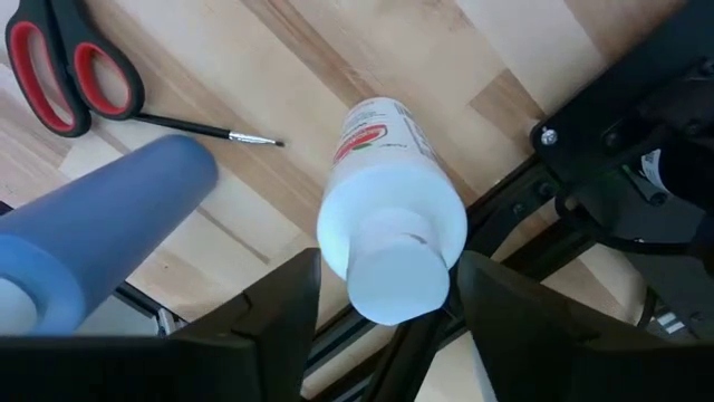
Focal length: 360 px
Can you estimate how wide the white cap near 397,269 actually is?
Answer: The true width of the white cap near 397,269 is 27mm.
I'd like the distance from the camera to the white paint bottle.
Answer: In this image, the depth of the white paint bottle is roughly 115mm.
